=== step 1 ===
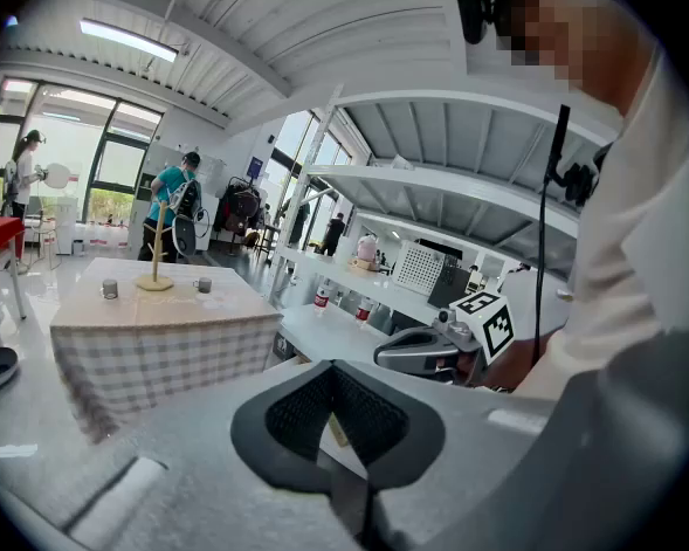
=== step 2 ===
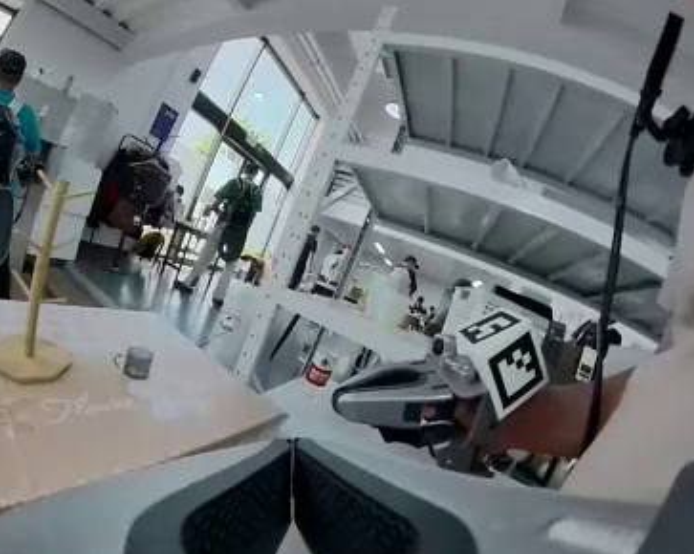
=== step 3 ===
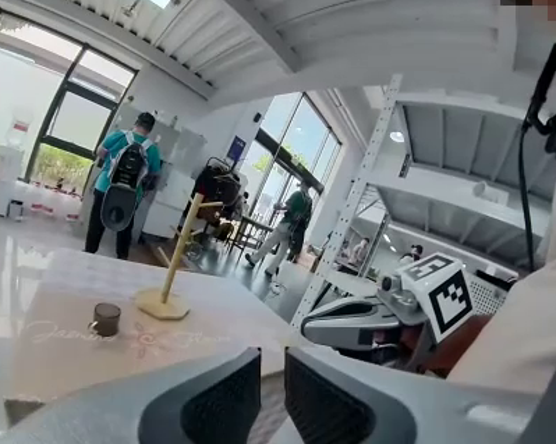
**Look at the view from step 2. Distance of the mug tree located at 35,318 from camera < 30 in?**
yes

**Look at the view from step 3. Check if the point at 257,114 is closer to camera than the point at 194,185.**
no

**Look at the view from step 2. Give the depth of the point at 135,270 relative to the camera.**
116.1 in

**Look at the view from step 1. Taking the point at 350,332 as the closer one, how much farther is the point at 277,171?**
118.9 in

